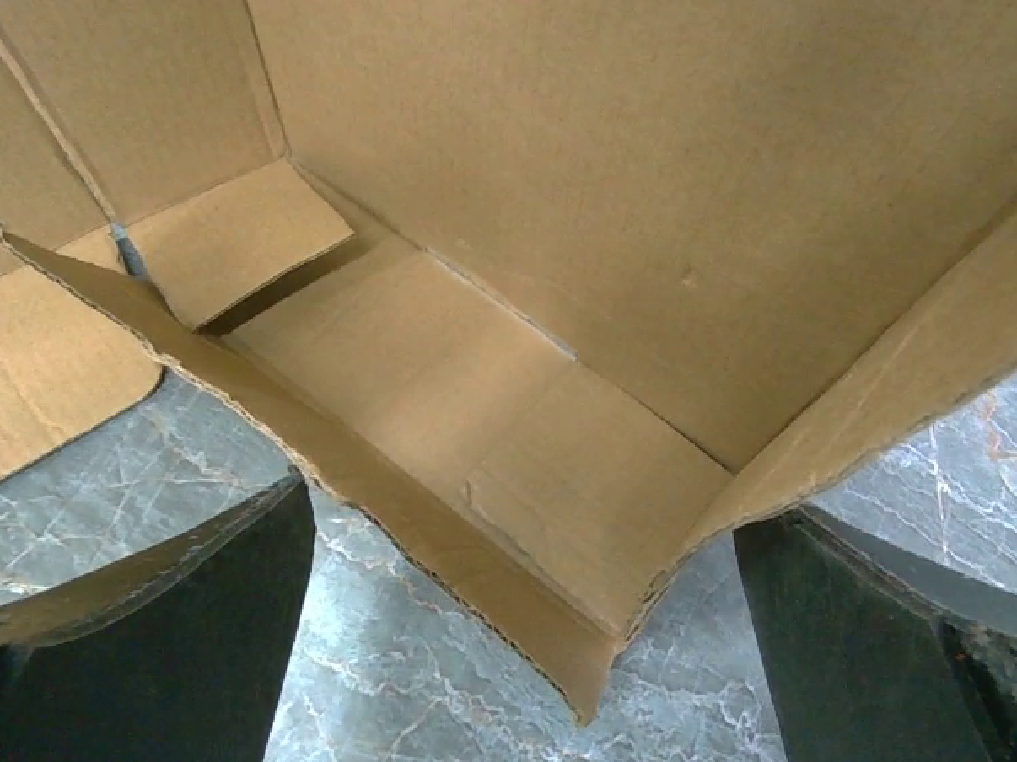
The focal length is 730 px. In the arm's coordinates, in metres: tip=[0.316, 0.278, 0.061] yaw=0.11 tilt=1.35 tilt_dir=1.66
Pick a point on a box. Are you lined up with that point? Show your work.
Box: pixel (594, 257)
Spot straight below the gripper: (506, 551)
Error right in the picture ≈ 0.018 m
Error up in the picture ≈ 0.059 m
Picture right, in the arm's axes = (cos(yaw), sin(yaw)) = (cos(0.11), sin(0.11)) = (0.994, 0.110)
Picture up, in the arm's axes = (-sin(yaw), cos(yaw)) = (-0.110, 0.994)
Move = error right × picture right + error up × picture up = 0.018 × (0.994, 0.110) + 0.059 × (-0.110, 0.994) = (0.011, 0.061) m
Goal = tip + move = (0.316, 0.278) + (0.011, 0.061) = (0.327, 0.339) m
Length of the move = √(0.011² + 0.061²) = 0.062 m
Lined up (within 0.02 m)? 0.062 ≥ 0.02, so no
